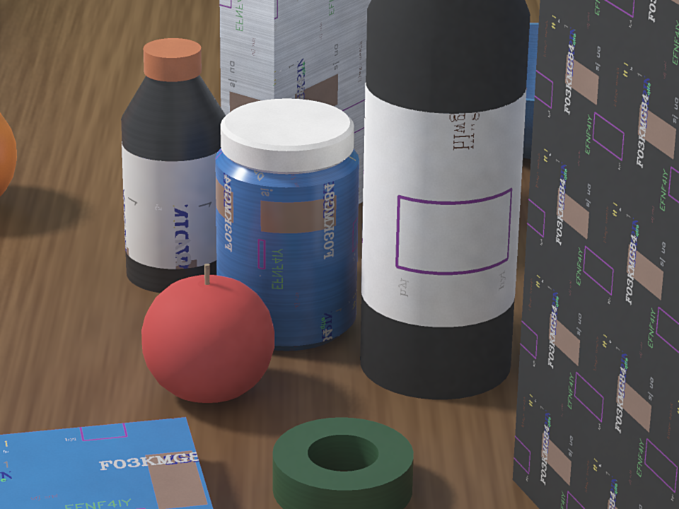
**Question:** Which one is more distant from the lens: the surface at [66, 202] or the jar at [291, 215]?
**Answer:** the surface at [66, 202]

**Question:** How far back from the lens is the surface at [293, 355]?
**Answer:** 1066 mm

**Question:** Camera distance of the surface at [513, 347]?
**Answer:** 1077 mm

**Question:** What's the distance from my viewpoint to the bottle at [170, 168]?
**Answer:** 1095 mm

